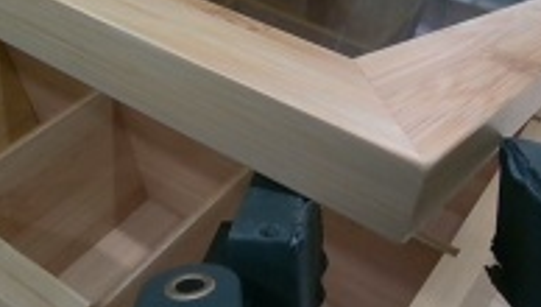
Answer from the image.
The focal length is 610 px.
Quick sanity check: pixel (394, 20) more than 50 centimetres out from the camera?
Nope.
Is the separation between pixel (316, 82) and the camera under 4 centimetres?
Nope.
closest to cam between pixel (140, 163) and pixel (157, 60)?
Pixel (157, 60).
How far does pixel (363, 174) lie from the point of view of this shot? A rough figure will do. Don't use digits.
Eight centimetres.
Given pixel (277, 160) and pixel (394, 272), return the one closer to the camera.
Pixel (277, 160).
